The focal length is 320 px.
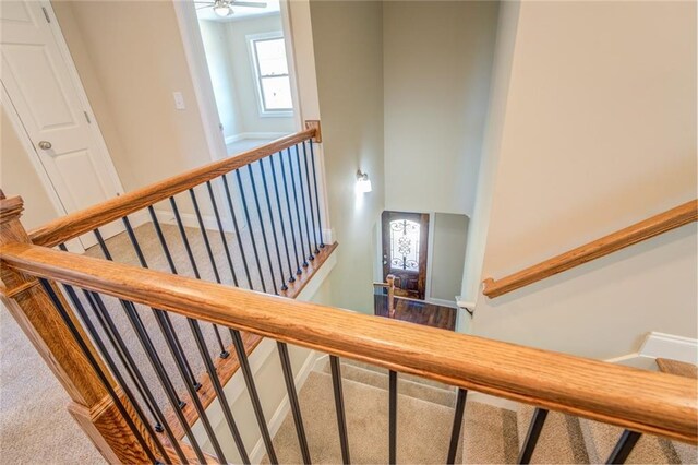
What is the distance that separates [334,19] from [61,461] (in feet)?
9.37

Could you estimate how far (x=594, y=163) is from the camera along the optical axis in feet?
4.46

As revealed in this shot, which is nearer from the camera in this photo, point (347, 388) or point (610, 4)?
point (610, 4)

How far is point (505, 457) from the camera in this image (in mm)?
1636

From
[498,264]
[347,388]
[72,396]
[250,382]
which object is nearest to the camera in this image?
[250,382]

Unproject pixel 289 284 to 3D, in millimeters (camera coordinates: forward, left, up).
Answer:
(2211, 416, -362)

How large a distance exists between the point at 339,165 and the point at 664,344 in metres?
2.30

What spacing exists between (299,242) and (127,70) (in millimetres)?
1924

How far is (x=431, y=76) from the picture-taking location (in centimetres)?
355

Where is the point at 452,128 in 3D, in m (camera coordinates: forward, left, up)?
(3.70, -1.21, 1.22)

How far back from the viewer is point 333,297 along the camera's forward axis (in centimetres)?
297

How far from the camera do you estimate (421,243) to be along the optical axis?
5945 mm

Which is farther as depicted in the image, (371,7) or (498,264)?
(371,7)

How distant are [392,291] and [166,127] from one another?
3.52m

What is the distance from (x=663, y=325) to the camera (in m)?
1.54

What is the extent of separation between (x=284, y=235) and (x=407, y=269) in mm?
4612

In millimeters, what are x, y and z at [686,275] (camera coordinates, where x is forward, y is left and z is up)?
(1408, -1503, -192)

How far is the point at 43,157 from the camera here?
231 cm

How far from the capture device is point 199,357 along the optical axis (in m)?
1.64

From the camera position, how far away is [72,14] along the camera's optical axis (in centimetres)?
240

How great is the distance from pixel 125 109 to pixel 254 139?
4.46 metres

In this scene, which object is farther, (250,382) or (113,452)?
(113,452)

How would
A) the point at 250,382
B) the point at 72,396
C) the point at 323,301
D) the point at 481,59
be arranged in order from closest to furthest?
the point at 250,382, the point at 72,396, the point at 323,301, the point at 481,59
